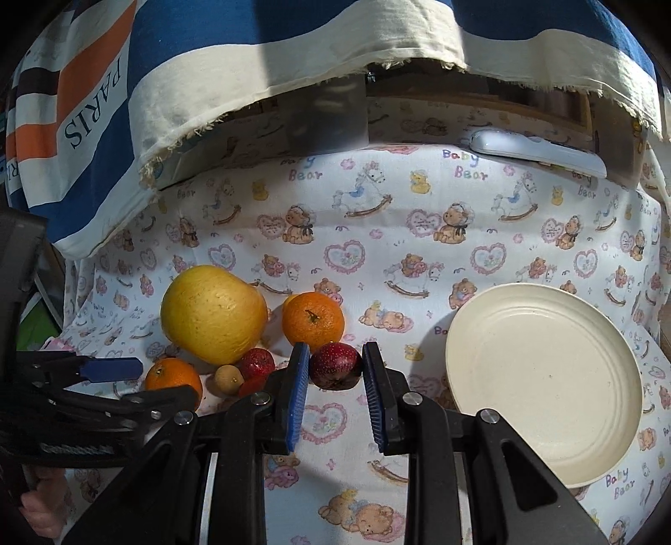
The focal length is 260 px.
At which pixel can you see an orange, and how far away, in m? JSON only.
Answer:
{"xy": [313, 322], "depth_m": 0.190}

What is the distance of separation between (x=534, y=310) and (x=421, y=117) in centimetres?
24.3

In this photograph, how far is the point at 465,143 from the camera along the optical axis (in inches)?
8.57

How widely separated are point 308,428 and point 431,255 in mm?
169

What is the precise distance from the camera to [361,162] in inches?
7.20

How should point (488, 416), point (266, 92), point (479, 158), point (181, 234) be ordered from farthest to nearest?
1. point (181, 234)
2. point (479, 158)
3. point (266, 92)
4. point (488, 416)

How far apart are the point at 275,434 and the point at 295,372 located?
30mm

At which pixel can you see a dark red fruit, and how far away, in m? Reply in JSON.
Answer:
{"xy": [336, 365], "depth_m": 0.110}

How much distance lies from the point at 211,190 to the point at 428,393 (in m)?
0.25

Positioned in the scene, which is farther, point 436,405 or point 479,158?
point 479,158

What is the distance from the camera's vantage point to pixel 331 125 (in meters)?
0.18

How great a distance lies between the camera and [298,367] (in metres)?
0.10

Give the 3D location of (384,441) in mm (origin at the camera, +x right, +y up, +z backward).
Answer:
(14, -46, -64)

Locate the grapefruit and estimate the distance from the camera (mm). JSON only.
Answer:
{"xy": [214, 315], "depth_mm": 160}

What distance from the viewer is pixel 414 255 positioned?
215mm

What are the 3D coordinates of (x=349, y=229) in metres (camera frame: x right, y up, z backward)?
(0.012, 0.045, -0.214)

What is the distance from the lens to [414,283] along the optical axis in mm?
230

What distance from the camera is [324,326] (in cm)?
19.0

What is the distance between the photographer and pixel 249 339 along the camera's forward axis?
183 mm

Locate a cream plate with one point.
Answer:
(545,419)

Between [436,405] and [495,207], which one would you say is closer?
[436,405]
